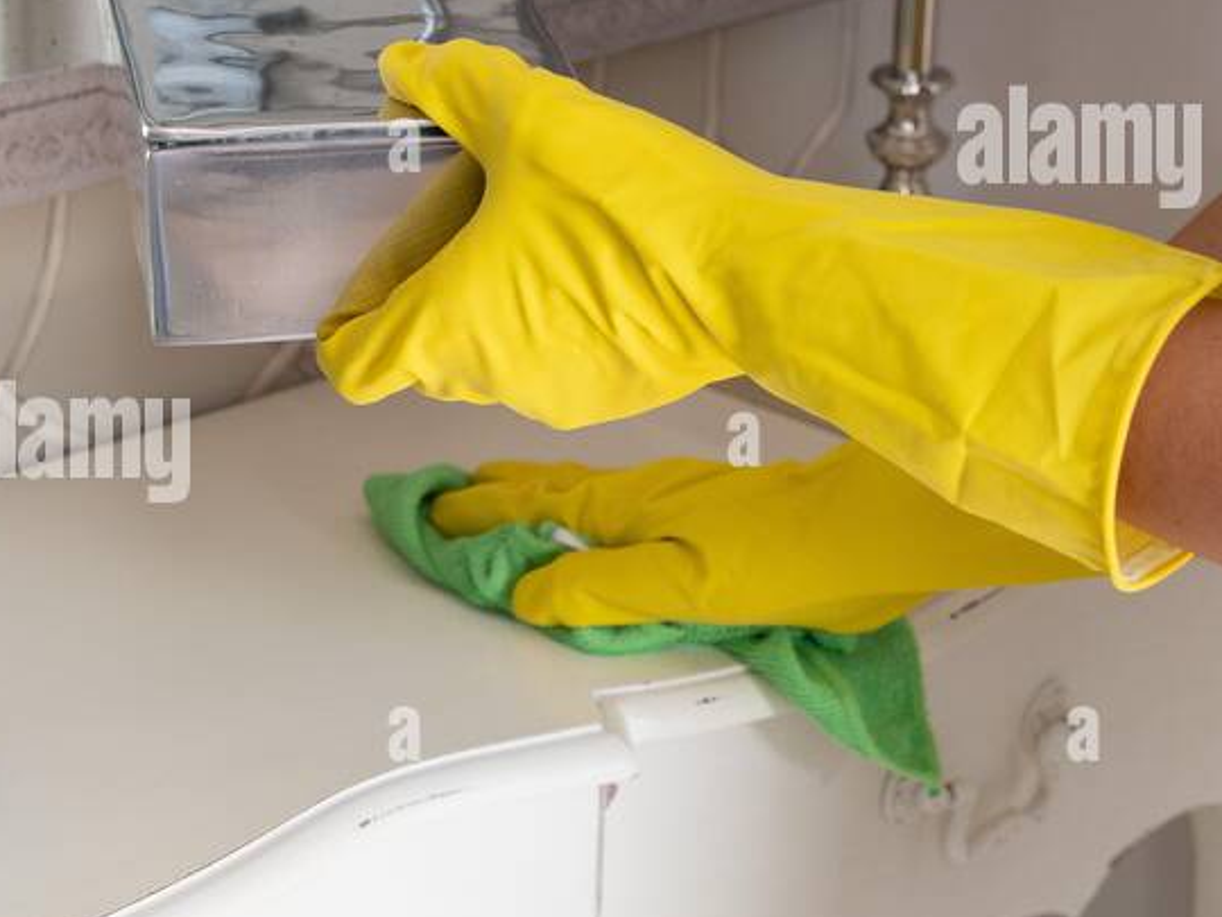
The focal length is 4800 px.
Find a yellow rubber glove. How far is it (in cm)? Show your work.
Location: (770, 300)
Endpoints: (408, 220), (1139, 388)
Apparent span = √((1139 − 408)² + (388 − 220)²) = 750 px
True span ≈ 24.3 cm
Depth = focal length × true span / apparent span = 4800 × 24.3 / 750 = 155.5 cm
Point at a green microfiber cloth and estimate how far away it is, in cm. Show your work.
Location: (777, 653)
Endpoints: (365, 506), (931, 725)
Apparent span = √((931 − 365)² + (725 − 506)²) = 607 px
True span ≈ 22.5 cm
Depth = focal length × true span / apparent span = 4800 × 22.5 / 607 = 177.9 cm
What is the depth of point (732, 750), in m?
1.768
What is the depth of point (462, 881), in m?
1.700
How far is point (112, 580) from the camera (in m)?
1.849
